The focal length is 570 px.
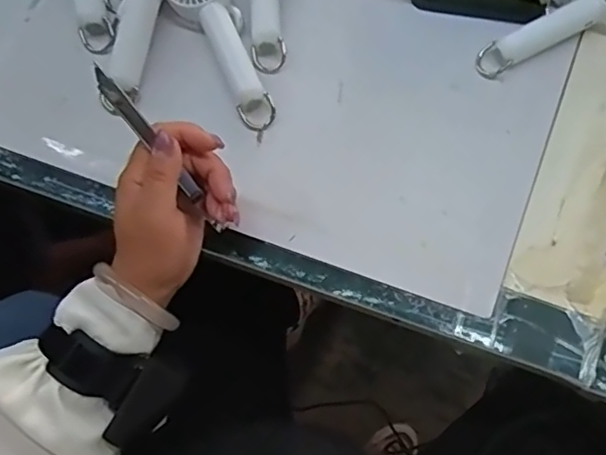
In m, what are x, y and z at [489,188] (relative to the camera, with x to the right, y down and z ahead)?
(0.152, -0.031, 0.448)

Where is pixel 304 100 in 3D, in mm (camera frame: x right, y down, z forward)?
(4, -105, 491)

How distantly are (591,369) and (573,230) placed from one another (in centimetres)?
10.8

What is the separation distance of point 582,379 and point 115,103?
36.9 centimetres

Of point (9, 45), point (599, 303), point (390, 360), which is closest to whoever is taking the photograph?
point (599, 303)

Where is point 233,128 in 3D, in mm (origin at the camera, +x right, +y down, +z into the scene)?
(-53, -78, 483)

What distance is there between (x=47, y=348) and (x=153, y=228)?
0.375ft

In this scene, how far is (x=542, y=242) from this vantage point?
0.421 m

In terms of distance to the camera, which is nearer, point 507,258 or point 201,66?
point 507,258

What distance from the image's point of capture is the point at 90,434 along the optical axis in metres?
0.407

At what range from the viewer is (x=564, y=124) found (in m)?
0.456

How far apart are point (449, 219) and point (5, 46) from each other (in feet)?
1.319

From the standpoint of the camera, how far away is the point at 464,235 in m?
0.434

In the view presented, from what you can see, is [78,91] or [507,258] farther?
[78,91]

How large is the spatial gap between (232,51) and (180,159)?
0.506 ft

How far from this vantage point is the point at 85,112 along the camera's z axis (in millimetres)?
567

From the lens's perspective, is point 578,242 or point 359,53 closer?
point 578,242

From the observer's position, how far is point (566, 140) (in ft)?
1.477

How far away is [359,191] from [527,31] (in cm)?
19.8

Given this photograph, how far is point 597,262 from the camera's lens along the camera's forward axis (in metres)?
0.408

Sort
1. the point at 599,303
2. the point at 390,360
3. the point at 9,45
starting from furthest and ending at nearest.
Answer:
the point at 390,360 → the point at 9,45 → the point at 599,303

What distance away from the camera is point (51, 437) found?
0.389 m

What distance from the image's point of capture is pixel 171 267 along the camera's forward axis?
1.311 feet
